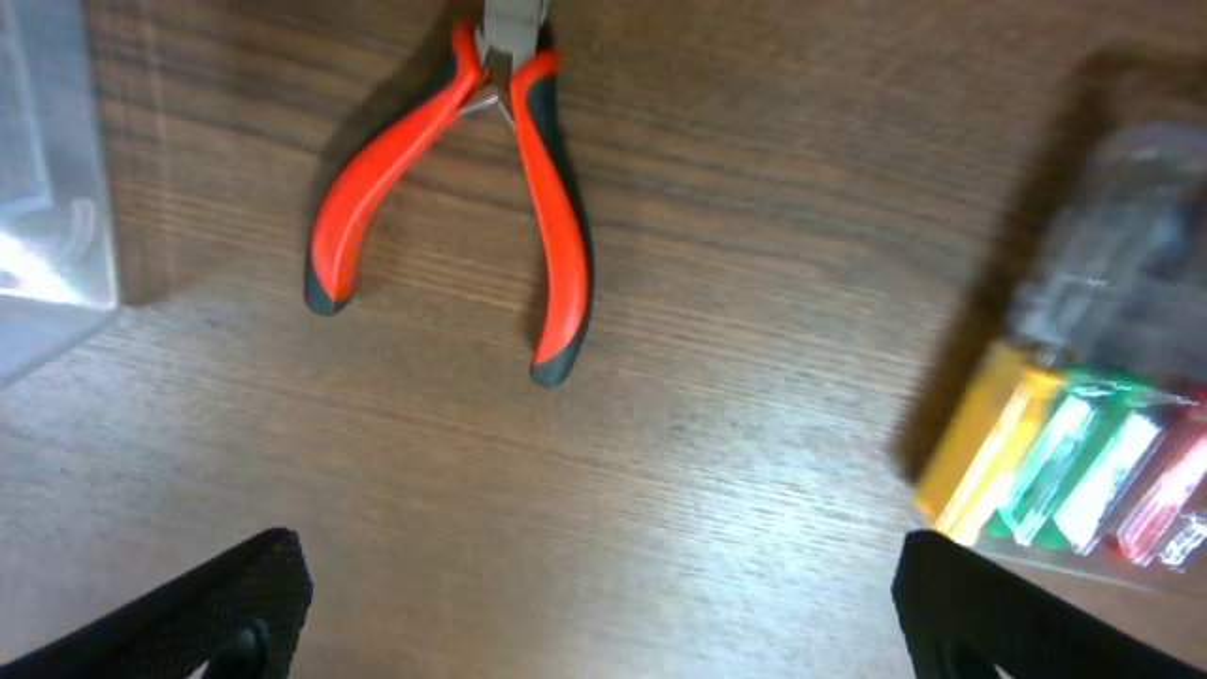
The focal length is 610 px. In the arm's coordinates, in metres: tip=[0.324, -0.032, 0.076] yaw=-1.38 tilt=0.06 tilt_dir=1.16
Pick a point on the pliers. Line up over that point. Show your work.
Pliers: pixel (493, 46)
Spot straight below the gripper: (614, 344)
Error right in the image ≈ -0.027 m
Error up in the image ≈ 0.077 m
Image right, in the arm's axes = (cos(yaw), sin(yaw)) = (cos(-1.38), sin(-1.38)) = (0.190, -0.982)
Image up, in the arm's axes = (-sin(yaw), cos(yaw)) = (0.982, 0.190)
Move = error right * image right + error up * image up = -0.027 * (0.190, -0.982) + 0.077 * (0.982, 0.190) = (0.070, 0.041) m
Goal = tip + move = (0.324, -0.032) + (0.070, 0.041) = (0.394, 0.009) m
Distance to move = sqrt(0.070^2 + 0.041^2) = 0.081 m
Lined up before the move (within 0.02 m)? 0.081 >= 0.02, so no
